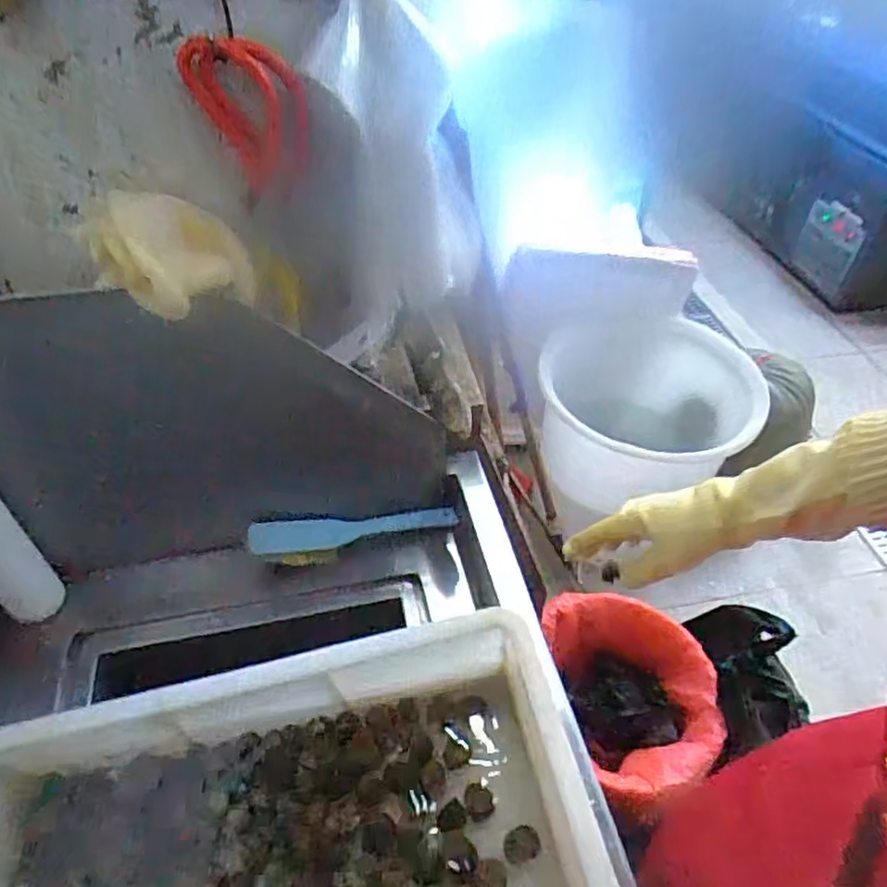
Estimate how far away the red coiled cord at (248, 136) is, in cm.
49.8
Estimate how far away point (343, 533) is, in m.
0.69
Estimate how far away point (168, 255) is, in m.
0.44
